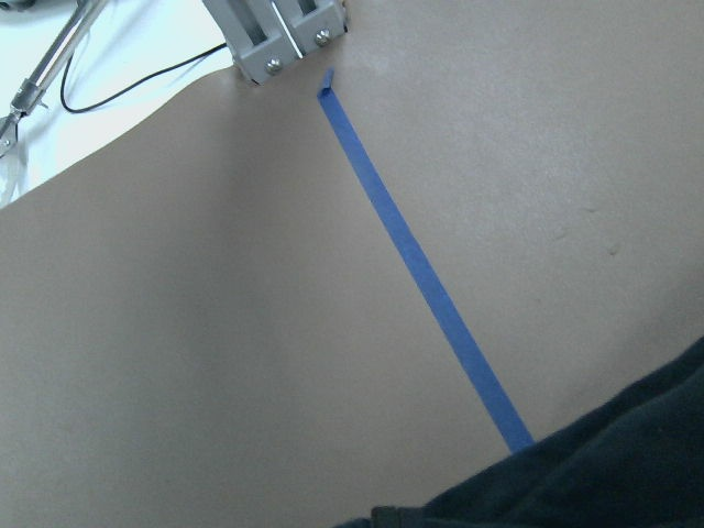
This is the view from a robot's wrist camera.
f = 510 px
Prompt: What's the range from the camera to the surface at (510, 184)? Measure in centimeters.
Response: about 23.9 cm

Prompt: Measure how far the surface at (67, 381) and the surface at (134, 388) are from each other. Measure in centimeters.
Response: about 4.4 cm

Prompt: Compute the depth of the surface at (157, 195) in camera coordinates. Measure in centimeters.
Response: about 30.1 cm

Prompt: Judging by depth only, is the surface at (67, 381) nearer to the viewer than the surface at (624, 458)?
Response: nope

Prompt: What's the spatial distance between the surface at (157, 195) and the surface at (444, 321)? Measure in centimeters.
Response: about 18.6 cm

